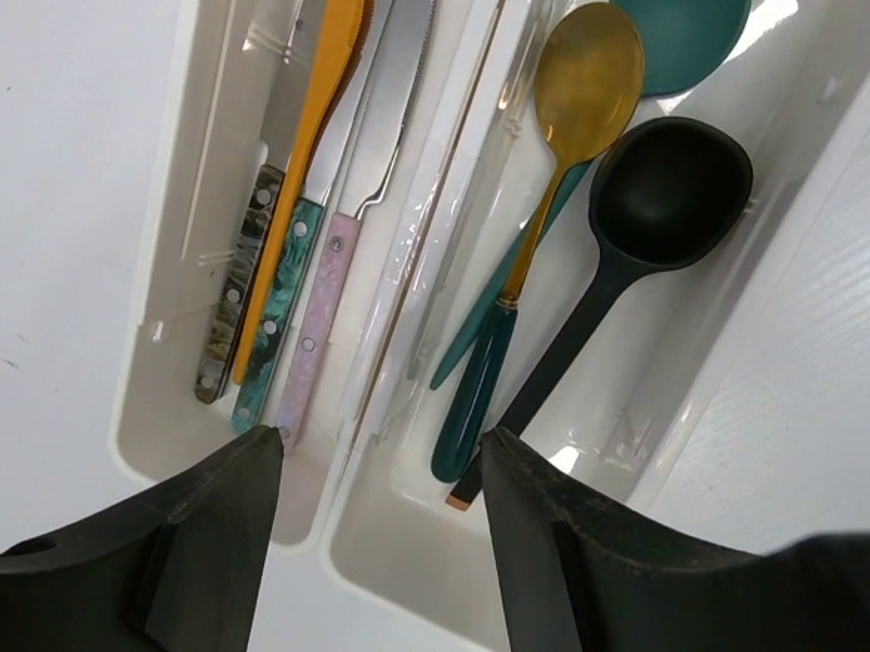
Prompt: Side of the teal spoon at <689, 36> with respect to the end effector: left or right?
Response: right

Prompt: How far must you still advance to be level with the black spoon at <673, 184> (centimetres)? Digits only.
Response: 7.9

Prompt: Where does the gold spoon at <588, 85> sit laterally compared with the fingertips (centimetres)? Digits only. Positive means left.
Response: -6.9

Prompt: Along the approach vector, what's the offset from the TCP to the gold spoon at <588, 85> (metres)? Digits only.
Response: 0.109

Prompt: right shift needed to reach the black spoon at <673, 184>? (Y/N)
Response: Y

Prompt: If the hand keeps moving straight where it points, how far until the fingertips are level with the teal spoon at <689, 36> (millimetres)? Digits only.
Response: 116

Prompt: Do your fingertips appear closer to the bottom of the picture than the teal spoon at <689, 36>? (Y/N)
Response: Y

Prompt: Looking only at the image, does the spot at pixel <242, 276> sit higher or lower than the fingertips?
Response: higher

